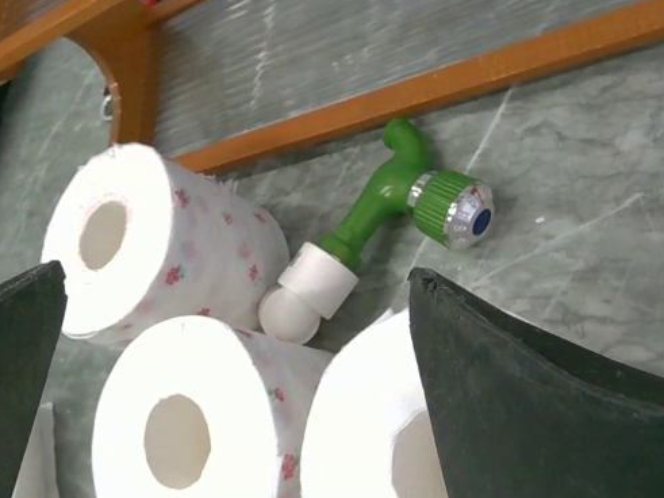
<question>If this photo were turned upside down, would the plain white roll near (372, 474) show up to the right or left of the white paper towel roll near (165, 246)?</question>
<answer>Left.</answer>
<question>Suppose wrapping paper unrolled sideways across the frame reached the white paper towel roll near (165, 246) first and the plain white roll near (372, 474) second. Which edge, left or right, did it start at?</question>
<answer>Left.</answer>
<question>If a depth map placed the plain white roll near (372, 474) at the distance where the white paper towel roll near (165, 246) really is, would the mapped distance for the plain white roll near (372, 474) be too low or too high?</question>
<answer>Too high.</answer>
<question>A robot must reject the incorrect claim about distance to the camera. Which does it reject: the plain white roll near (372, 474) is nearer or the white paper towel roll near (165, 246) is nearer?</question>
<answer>The white paper towel roll is nearer.</answer>
